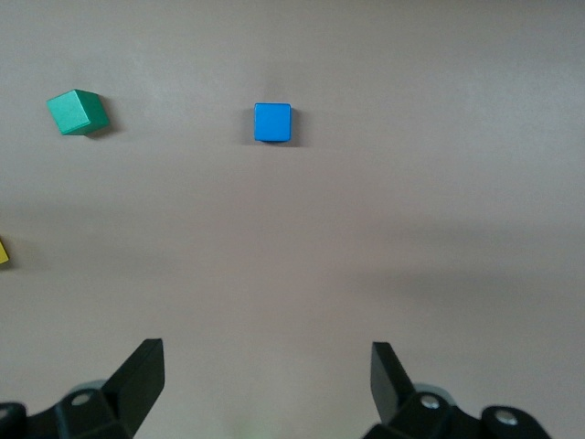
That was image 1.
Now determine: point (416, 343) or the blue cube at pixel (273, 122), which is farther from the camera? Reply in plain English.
Farther: point (416, 343)
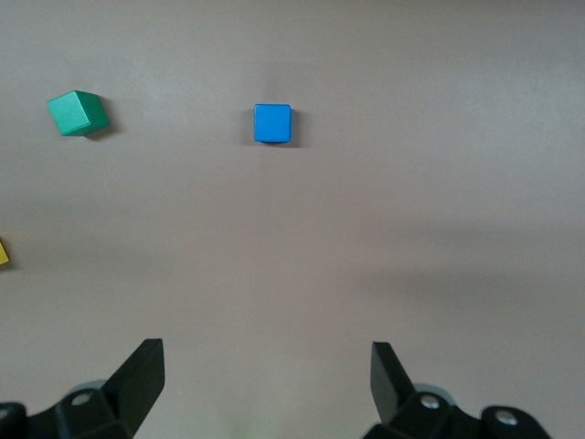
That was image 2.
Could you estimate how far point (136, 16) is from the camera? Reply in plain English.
About 508mm.
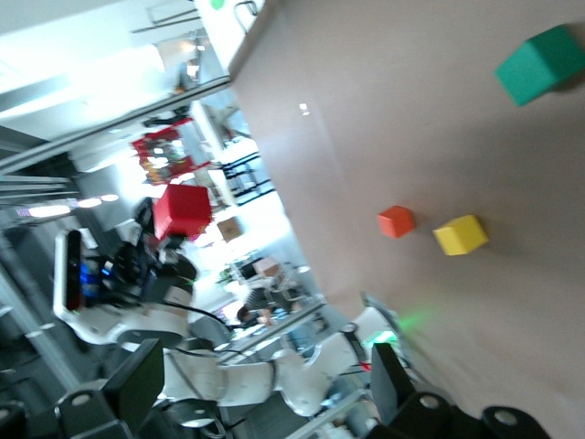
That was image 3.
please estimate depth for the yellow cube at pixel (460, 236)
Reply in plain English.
Approximately 577mm.
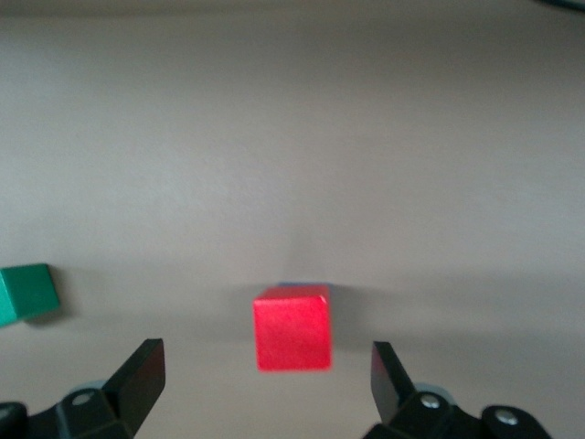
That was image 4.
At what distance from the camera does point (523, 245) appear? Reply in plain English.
Depth: 308mm.
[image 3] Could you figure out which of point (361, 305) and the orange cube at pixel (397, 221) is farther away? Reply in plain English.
Point (361, 305) lies farther out.
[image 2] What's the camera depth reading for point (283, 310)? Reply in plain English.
Maybe 597mm.
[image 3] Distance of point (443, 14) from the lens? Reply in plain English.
The camera is 466mm from point (443, 14).
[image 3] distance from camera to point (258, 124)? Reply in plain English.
Point (258, 124) sits about 1466mm away.
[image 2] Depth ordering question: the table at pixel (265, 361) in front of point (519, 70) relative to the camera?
Nope.
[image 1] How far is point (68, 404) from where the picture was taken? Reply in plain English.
About 102mm from the camera.
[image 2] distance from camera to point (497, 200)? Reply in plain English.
Roughly 540mm from the viewpoint.
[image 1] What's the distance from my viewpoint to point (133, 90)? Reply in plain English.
About 529mm from the camera.
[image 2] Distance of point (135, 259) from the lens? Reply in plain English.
That's 589mm.
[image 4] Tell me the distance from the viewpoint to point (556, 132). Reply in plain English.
Roughly 306mm.
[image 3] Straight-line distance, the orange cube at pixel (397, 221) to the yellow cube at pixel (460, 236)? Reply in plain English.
Around 184mm, point to point.
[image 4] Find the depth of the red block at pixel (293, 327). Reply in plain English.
Maybe 248mm.
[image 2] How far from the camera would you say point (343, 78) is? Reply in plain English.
Approximately 513mm.
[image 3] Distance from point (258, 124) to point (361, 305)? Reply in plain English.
They're about 836mm apart.
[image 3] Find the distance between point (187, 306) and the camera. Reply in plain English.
Estimated at 487mm.
